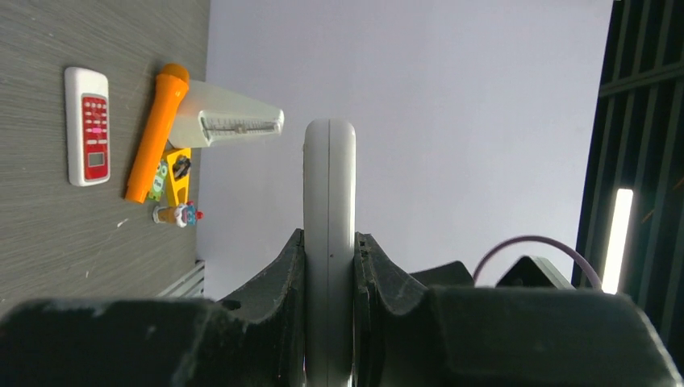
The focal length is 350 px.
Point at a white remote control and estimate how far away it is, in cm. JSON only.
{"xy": [329, 177], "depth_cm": 10.8}
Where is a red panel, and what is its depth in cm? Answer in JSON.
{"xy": [87, 125], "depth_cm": 39.6}
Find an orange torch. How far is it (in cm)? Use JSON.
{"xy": [157, 133], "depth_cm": 53.1}
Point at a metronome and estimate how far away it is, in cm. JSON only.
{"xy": [234, 121], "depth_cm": 61.7}
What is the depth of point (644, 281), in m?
1.903
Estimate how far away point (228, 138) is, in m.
0.651
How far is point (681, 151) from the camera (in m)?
1.819
